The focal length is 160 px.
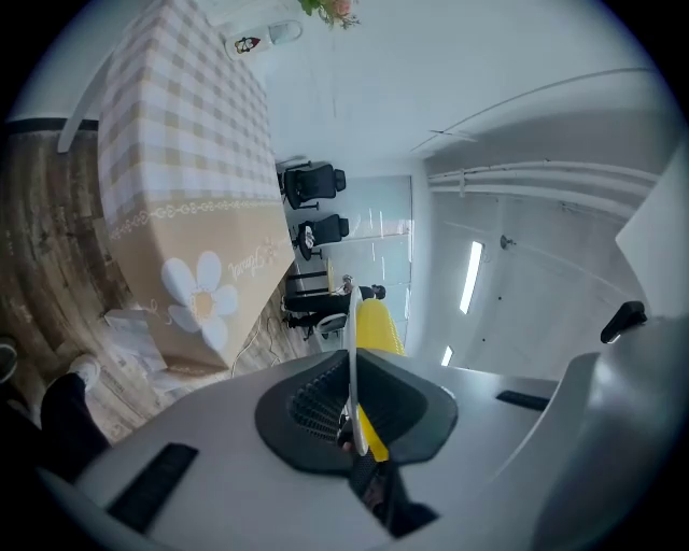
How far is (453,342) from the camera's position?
3.275 m

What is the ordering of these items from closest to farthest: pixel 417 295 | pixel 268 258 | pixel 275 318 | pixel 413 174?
pixel 268 258, pixel 275 318, pixel 413 174, pixel 417 295

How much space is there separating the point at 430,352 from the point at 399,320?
1.557 metres

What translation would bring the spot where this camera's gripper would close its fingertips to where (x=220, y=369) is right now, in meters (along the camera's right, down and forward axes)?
(-0.261, 0.147, 0.134)

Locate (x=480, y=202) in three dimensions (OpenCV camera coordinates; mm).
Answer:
(2261, -1132, 2172)

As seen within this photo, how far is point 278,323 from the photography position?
1990 millimetres

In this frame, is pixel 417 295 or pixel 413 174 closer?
pixel 413 174

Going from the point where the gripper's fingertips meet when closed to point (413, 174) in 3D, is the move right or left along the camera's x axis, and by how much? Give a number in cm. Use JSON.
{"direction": "right", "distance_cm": 116.8}

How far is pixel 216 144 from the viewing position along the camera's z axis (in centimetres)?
25.1

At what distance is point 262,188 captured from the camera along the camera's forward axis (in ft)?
1.622

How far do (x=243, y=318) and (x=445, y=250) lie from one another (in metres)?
3.562

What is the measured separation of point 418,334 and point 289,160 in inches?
182.19

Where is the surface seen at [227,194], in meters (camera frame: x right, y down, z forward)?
(-0.281, -0.178, 0.312)

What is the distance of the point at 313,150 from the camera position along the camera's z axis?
63.12 inches

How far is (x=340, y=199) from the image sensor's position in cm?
263.1

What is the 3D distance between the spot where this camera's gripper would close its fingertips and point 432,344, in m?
4.820

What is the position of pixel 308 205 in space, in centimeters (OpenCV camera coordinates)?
(-63.2, -106.4, 252.3)

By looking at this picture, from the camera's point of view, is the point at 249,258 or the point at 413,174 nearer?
the point at 249,258

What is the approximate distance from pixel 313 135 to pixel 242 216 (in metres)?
1.366

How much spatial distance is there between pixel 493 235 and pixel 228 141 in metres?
3.242

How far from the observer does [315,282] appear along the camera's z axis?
10.233 feet

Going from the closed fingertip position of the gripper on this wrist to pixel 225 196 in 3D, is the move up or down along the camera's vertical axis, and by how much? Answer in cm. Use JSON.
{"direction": "up", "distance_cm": 22.3}

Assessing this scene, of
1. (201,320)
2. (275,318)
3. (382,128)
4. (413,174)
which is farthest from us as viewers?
(413,174)

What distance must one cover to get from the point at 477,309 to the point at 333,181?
3.508 m

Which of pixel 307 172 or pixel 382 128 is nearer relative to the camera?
pixel 382 128

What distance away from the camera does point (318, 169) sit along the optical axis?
6.978 ft

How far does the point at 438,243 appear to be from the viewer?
2989 mm
